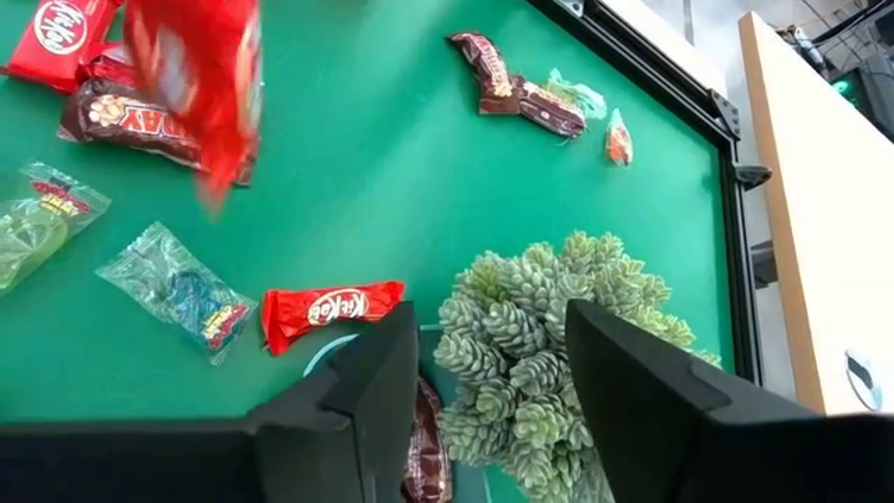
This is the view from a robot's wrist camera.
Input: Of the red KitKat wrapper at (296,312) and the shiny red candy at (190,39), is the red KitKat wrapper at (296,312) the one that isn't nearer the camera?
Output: yes
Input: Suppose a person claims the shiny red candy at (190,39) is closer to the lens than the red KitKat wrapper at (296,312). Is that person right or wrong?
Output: right
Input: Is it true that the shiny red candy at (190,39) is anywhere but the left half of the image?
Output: no
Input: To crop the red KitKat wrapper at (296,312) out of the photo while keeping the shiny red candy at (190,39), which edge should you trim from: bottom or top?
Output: bottom
